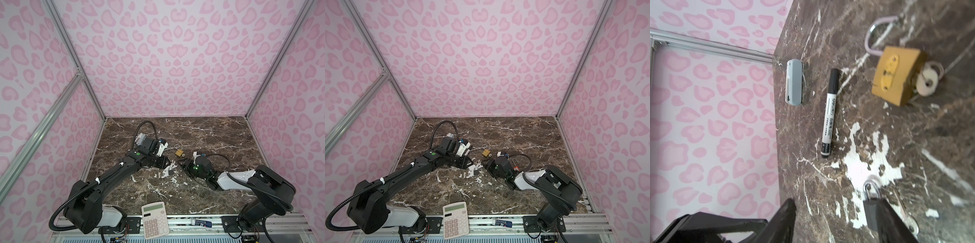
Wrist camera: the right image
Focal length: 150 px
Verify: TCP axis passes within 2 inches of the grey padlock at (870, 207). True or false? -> False.
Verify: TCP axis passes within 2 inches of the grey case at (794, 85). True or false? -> False.
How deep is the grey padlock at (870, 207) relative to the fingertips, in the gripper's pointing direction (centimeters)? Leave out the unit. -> 5.5
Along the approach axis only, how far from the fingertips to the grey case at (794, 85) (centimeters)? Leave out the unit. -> 30.7
